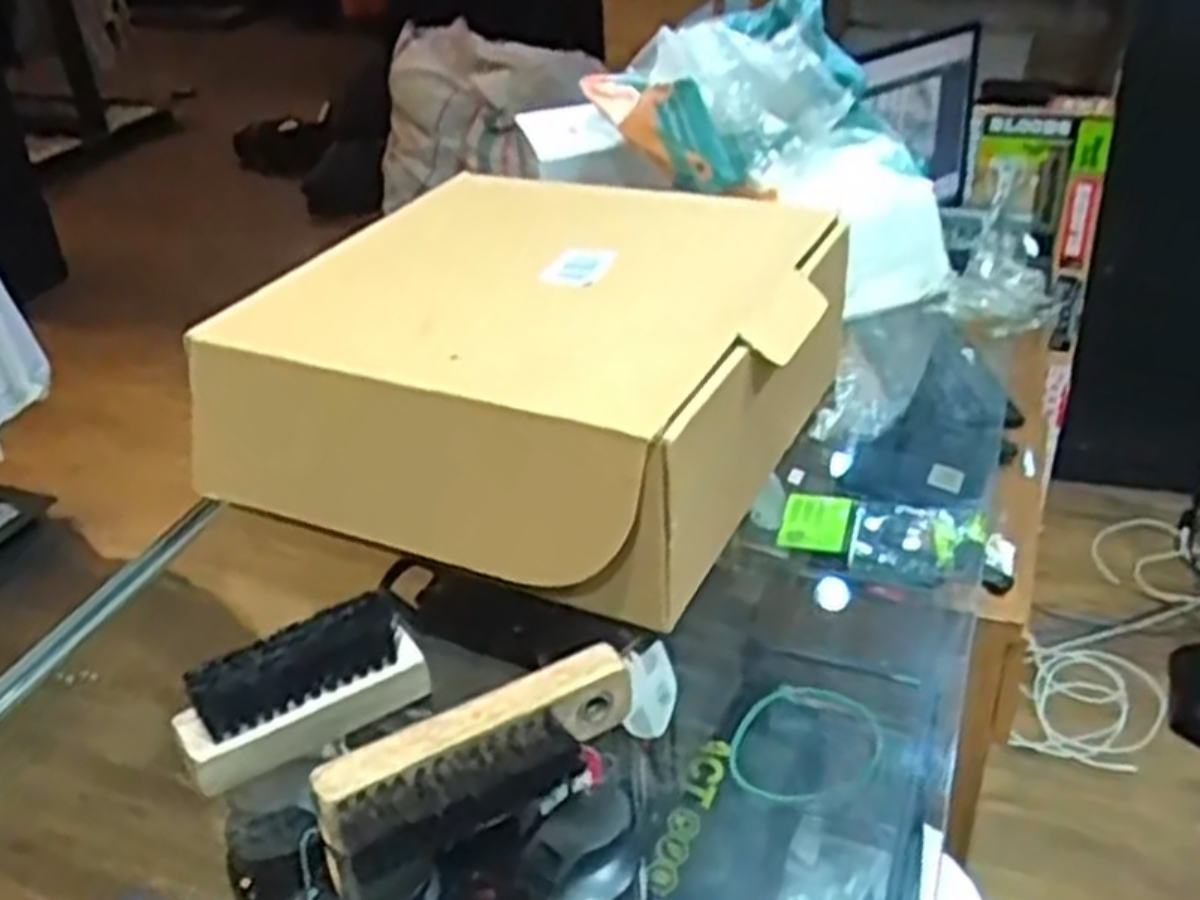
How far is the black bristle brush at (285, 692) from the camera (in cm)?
45.8
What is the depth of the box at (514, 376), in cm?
61.7
